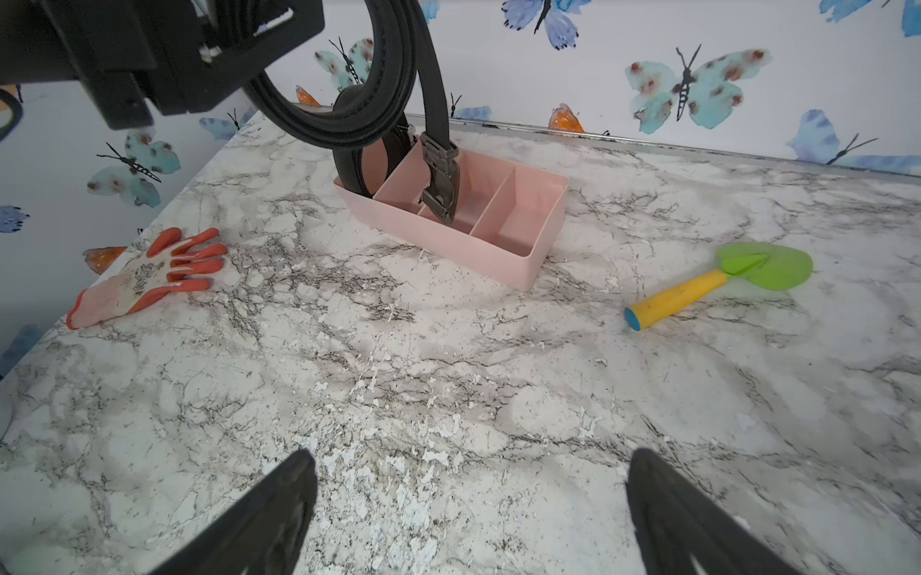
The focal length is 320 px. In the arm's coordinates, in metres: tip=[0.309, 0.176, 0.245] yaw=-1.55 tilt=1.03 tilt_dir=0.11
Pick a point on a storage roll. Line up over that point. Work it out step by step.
Storage roll: at (523, 234)
Where the gripper would land: (502, 491)
Gap right in the picture ≈ 0.044 m
Gap up in the picture ≈ 0.272 m
Picture right, in the arm's axes = (cos(yaw), sin(yaw)) = (cos(-1.55), sin(-1.55)) = (0.021, -1.000)
Picture up, in the arm's axes = (-sin(yaw), cos(yaw)) = (1.000, 0.021)
Move = gap right * picture right + gap up * picture up = 0.044 * (0.021, -1.000) + 0.272 * (1.000, 0.021) = (0.273, -0.038) m
New position = tip + move = (0.309, 0.176) + (0.273, -0.038) = (0.582, 0.138) m
Length of the move = sqrt(0.273^2 + (-0.038)^2) = 0.276 m
Already lined up (within 0.02 m)? 0.276 >= 0.02, so no
